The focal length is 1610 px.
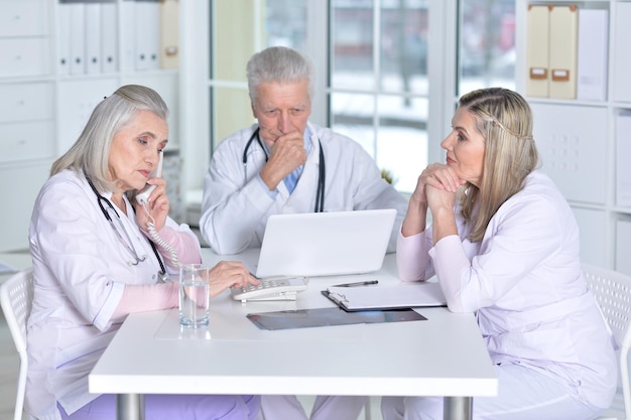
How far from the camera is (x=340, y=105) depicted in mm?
8573

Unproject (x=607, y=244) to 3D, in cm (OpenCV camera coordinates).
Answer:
(112, 13, 619)

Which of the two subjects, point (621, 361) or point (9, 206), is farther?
point (9, 206)

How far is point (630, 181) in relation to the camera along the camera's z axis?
6.07 m

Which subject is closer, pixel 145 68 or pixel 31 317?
pixel 31 317

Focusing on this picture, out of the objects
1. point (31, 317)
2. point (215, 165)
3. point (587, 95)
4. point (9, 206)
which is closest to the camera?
point (31, 317)

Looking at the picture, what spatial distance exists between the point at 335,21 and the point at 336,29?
0.23 ft

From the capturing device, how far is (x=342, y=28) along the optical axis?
8.88m

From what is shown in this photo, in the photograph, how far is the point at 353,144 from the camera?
5.12 metres

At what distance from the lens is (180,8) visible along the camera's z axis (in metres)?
9.24

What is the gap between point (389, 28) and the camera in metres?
8.35

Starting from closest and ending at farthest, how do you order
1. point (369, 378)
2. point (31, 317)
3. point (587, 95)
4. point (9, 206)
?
point (369, 378), point (31, 317), point (587, 95), point (9, 206)

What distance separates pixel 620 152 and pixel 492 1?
20.3ft

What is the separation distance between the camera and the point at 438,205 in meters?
3.96

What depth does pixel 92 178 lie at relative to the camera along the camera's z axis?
150 inches

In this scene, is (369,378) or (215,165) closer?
(369,378)

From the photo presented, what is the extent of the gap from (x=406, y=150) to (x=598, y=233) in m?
2.21

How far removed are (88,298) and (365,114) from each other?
5.65 m

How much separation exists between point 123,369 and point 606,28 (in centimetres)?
351

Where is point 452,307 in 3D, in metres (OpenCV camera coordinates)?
(0.31, 0.22, 3.66)

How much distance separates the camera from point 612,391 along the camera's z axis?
3792 mm

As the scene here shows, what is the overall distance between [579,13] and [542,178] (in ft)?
7.67

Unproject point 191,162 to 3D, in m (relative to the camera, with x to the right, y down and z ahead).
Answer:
(-0.75, -0.29, 9.72)
